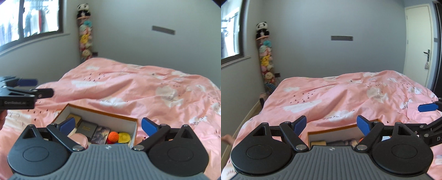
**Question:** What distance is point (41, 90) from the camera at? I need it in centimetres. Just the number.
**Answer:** 16.2

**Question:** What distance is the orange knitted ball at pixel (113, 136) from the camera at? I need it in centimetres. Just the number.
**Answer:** 36.6

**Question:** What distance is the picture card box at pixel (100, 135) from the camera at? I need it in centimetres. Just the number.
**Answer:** 39.4

